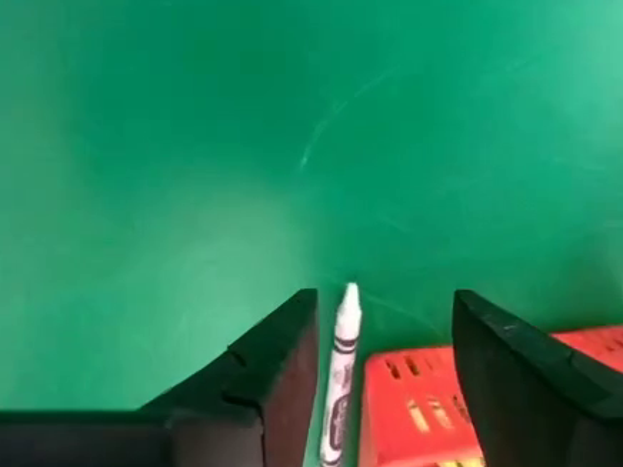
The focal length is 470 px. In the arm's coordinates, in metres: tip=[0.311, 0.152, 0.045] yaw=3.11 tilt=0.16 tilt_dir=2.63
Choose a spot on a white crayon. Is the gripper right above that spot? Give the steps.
White crayon: at (342, 376)
Going straight down, the gripper lands at: (363, 231)
Gap right in the picture ≈ -0.008 m
Gap up in the picture ≈ -0.054 m
Picture right, in the arm's axes = (cos(yaw), sin(yaw)) = (cos(3.11), sin(3.11)) = (-1.000, 0.032)
Picture up, in the arm's axes = (-sin(yaw), cos(yaw)) = (-0.032, -1.000)
Move = gap right × picture right + gap up × picture up = -0.008 × (-1.000, 0.032) + (-0.054) × (-0.032, -1.000) = (0.010, 0.054) m
Target = tip + move = (0.311, 0.152) + (0.010, 0.054) = (0.321, 0.206) m
Distance to move = √(0.010² + 0.054²) = 0.055 m
Lined up (within 0.02 m)? 0.055 ≥ 0.02, so no
